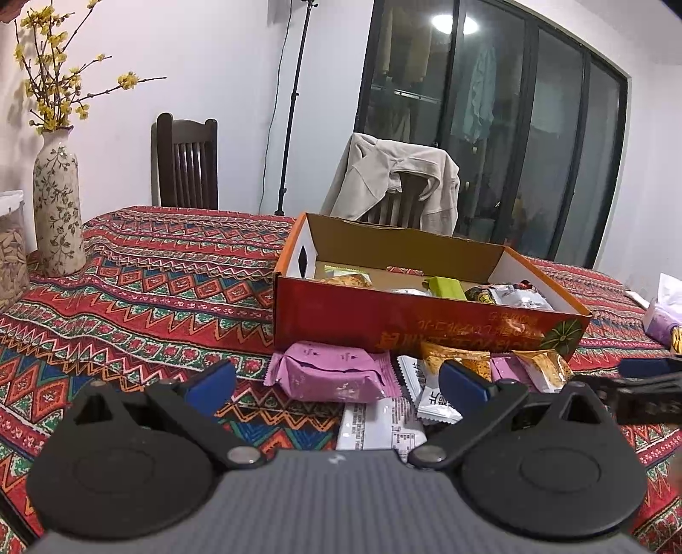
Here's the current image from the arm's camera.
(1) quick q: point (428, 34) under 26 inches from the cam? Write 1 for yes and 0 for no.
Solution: 0
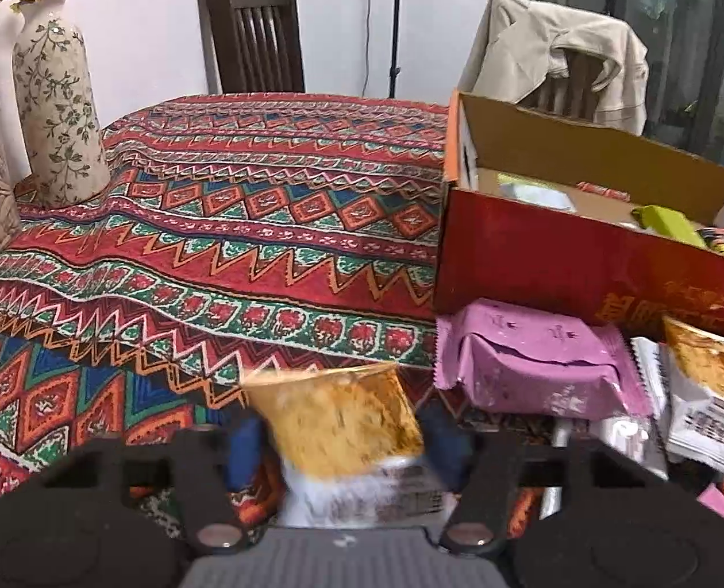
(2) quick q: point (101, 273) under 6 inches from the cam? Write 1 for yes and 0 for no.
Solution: 0
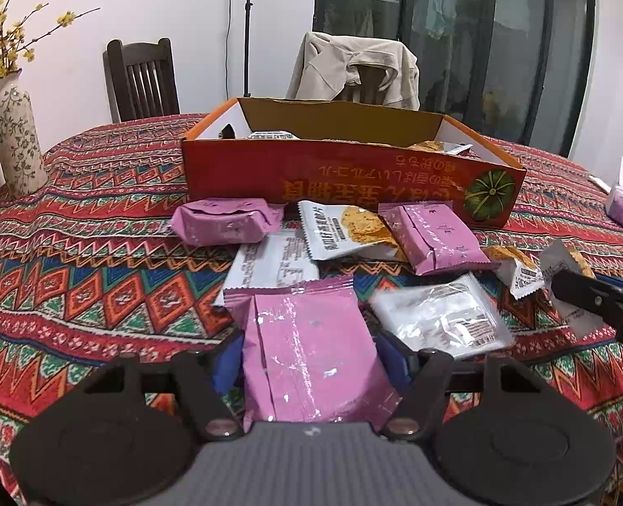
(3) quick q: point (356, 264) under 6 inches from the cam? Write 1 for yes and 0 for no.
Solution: 0
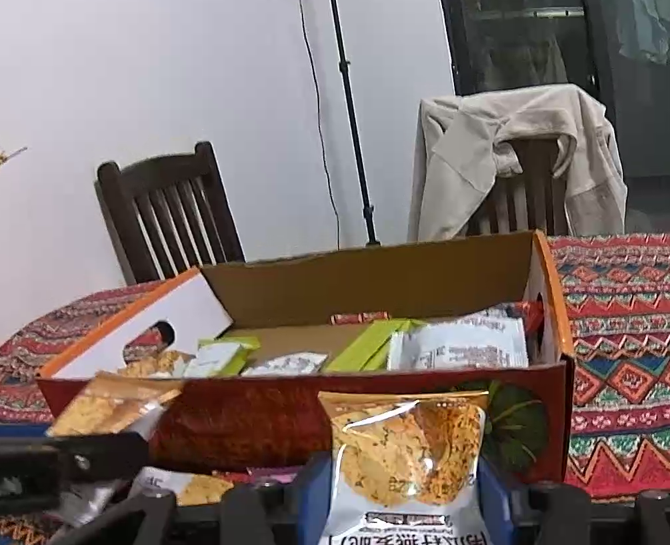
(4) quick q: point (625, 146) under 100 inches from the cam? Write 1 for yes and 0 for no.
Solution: 1
